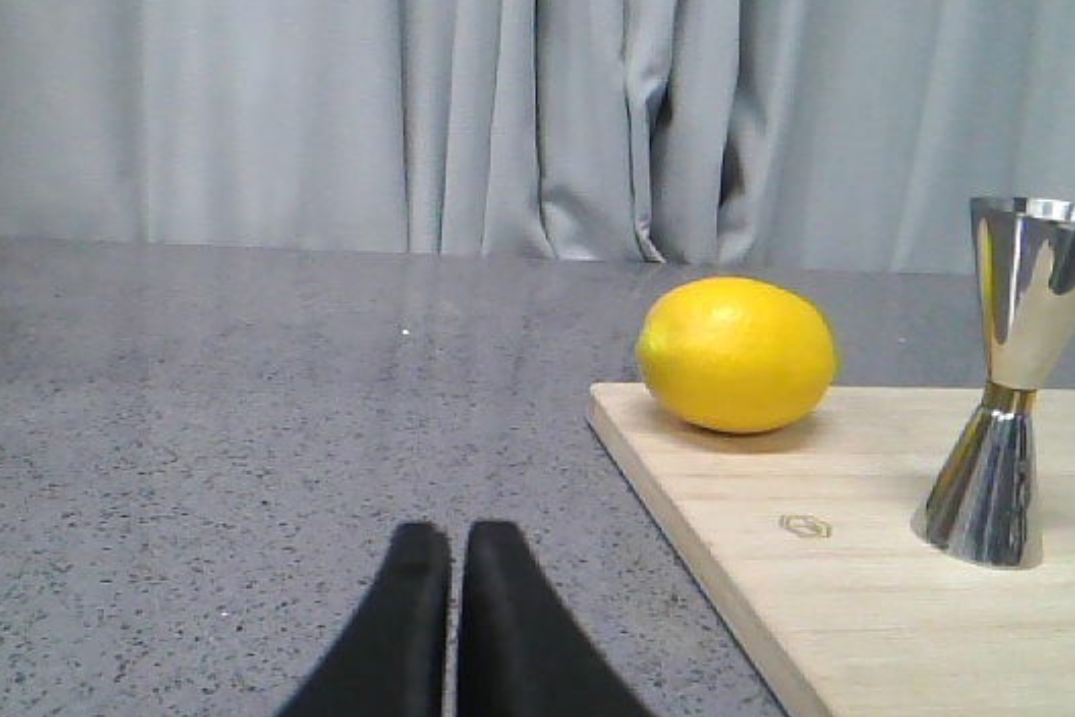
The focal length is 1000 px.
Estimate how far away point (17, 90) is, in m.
0.705
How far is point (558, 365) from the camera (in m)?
0.550
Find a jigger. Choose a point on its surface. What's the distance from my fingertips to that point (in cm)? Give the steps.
Where the fingertips would meet: at (455, 592), depth ≈ 11.6 cm
Jigger: at (1010, 383), depth ≈ 32.6 cm
Ahead = object depth - fingertip depth = 32.6 - 11.6 = 21.0 cm
Right of the fingertips ≈ 17.8 cm
Down from the fingertips ≈ -0.8 cm
Distance = sqrt(ahead^2 + right^2 + down^2) = sqrt(21.0^2 + 17.8^2 + (-0.8)^2) = 27.5 cm
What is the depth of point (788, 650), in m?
0.279
